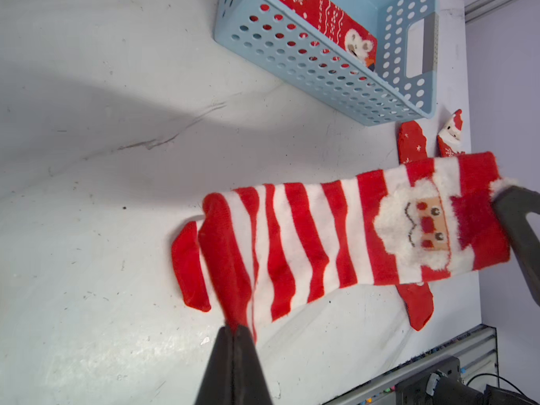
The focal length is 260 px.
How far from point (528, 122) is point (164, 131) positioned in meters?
0.78

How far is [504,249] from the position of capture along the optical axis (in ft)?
0.67

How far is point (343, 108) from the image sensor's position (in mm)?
363

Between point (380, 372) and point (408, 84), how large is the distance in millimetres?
384

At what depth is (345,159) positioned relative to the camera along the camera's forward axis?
384 millimetres

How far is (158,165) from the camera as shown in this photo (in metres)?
0.22

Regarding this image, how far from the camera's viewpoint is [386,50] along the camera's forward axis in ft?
1.35

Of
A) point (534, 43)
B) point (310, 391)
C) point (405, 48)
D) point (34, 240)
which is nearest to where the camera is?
point (34, 240)

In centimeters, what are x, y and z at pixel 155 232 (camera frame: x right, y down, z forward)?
(-10.0, 2.4, 22.0)

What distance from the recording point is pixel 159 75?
0.738ft

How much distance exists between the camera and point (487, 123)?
27.39 inches

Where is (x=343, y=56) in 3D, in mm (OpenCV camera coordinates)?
(68, -128, 253)

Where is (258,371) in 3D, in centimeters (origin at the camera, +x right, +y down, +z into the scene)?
(-0.4, 4.3, 7.4)

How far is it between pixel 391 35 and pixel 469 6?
1.612ft

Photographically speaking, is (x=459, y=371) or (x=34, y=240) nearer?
(x=34, y=240)

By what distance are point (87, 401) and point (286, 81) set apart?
1.111 feet

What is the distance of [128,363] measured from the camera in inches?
8.05

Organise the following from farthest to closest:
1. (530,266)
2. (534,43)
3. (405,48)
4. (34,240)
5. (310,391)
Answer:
1. (534,43)
2. (405,48)
3. (310,391)
4. (530,266)
5. (34,240)

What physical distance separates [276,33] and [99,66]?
15.7 centimetres

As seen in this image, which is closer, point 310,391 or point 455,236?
point 455,236

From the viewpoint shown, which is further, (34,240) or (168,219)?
(168,219)

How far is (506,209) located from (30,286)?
1.075 ft

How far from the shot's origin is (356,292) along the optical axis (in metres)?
0.39
